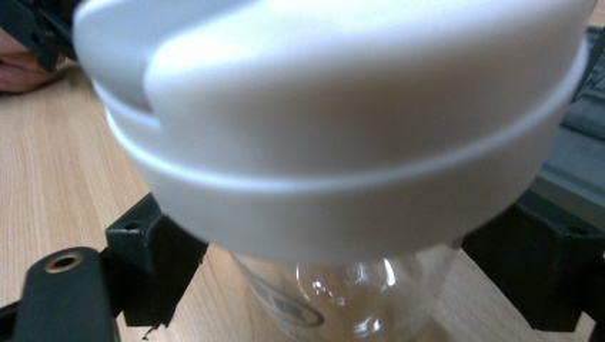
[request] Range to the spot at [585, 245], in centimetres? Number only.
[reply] 6.1
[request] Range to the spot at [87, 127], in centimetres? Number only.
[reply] 25.3
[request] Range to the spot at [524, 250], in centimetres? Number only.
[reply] 6.9
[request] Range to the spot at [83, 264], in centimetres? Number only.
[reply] 5.9
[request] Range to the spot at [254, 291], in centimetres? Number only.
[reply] 12.6
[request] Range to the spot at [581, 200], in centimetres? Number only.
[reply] 12.9
